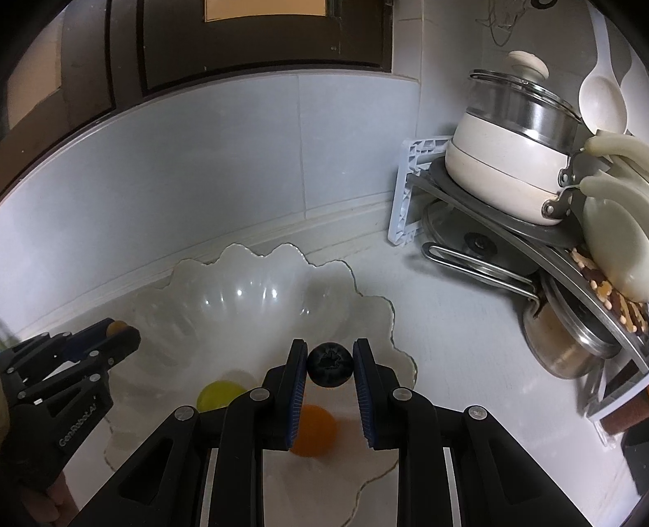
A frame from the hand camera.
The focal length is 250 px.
Please tell me the depth of the point at (359, 61) as seen from the camera. [mm] No need to be exact. Answer: 291 mm
farther from camera: the point at (437, 222) than the point at (226, 278)? (Y/N) Answer: Y
Compared to the point at (373, 342), how much farther from the lens is the point at (441, 277)? [mm] No need to be exact. Answer: 123 mm
What's the camera depth reading for the point at (166, 244)? [mm] No need to be exact. Answer: 273 mm
If I'm looking through this camera, how far away is the point at (258, 395)? [mm] No need to be exact. Answer: 71 mm
Let me check the distance from the point at (226, 278) to the point at (359, 61). [mm] No need to be exact. Answer: 360 mm
